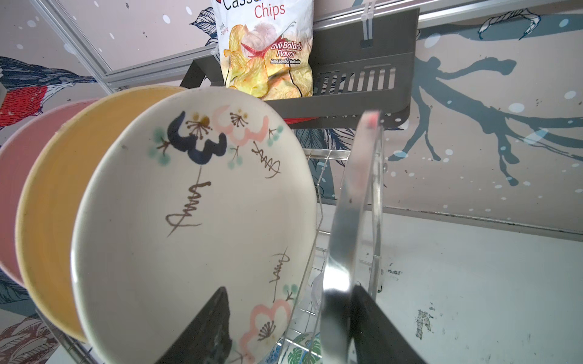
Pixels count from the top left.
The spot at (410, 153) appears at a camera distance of 0.455 m.
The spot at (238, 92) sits 0.159 m from the camera.
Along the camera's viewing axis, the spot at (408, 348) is 0.062 m out.
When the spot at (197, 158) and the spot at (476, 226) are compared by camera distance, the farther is the spot at (476, 226).
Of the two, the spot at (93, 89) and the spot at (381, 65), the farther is the spot at (93, 89).
